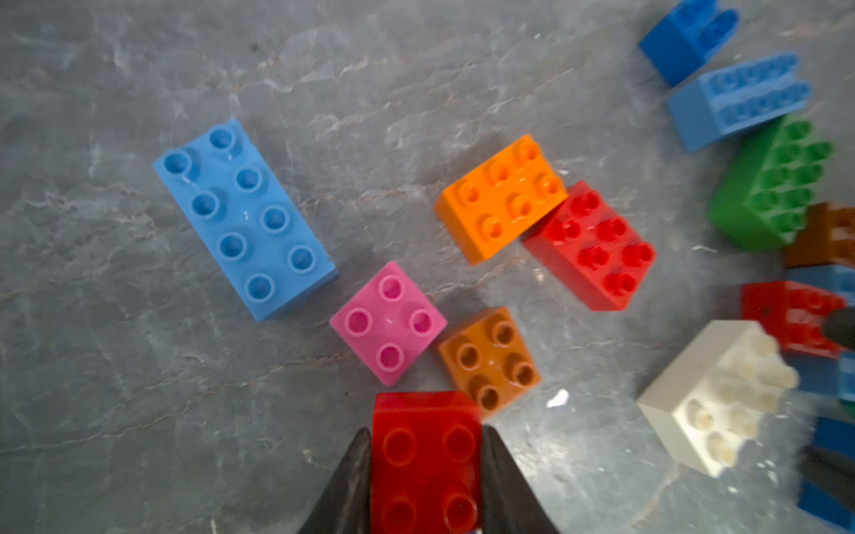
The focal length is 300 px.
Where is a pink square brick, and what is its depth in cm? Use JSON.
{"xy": [389, 321], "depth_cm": 11.1}
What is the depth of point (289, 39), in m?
0.136
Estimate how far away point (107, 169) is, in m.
0.117
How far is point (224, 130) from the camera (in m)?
0.104
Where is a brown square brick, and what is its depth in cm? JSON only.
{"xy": [490, 358], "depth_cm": 11.5}
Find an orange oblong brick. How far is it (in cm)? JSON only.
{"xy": [499, 198], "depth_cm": 12.4}
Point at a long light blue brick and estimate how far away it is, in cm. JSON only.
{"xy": [242, 216], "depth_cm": 10.5}
